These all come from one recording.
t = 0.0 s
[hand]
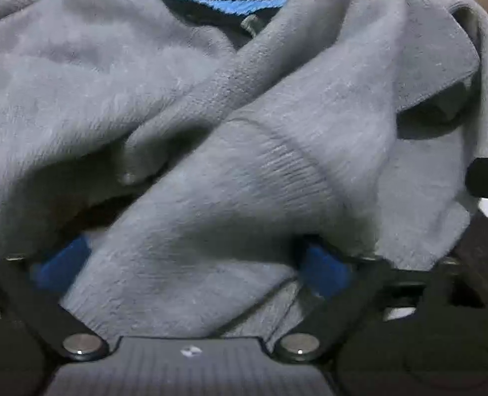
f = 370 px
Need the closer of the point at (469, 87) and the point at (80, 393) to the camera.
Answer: the point at (80, 393)
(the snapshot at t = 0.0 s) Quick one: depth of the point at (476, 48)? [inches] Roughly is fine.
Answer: 8 in
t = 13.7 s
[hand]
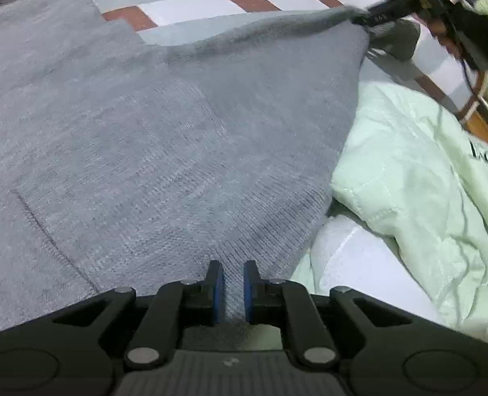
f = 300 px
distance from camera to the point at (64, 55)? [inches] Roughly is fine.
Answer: 9 in
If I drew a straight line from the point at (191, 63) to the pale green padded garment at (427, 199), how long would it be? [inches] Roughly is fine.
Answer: 9 in
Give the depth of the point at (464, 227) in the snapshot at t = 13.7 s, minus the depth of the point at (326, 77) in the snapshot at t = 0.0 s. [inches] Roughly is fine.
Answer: 3 in
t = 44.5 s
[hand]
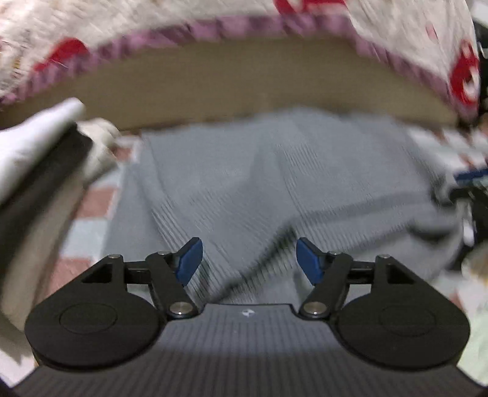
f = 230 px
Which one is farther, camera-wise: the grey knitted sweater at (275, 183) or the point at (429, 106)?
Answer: the point at (429, 106)
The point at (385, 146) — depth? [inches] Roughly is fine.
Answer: 14 in
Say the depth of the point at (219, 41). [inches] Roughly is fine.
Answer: 15 in
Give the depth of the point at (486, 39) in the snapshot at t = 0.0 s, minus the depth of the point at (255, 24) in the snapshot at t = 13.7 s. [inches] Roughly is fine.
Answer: -4 in
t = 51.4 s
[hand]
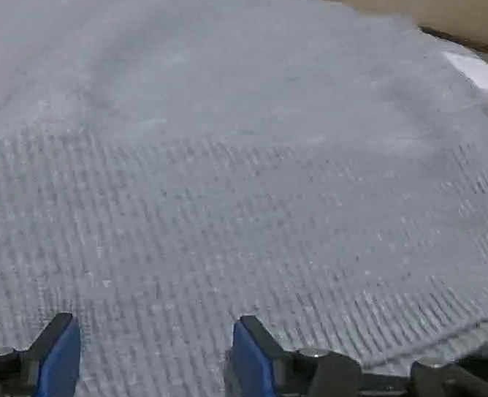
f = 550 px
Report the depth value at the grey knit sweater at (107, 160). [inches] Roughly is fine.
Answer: 8 in
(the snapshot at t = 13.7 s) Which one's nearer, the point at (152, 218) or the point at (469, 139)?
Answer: the point at (152, 218)
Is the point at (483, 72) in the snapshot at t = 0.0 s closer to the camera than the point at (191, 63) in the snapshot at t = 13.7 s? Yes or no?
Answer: yes
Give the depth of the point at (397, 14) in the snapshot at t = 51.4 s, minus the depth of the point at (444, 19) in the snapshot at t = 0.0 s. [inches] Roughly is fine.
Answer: 14 in
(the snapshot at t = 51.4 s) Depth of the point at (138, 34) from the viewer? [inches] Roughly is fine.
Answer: 11 in
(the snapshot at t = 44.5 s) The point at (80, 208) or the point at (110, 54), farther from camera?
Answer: the point at (110, 54)
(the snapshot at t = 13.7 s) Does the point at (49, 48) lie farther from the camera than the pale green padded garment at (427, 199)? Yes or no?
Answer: yes
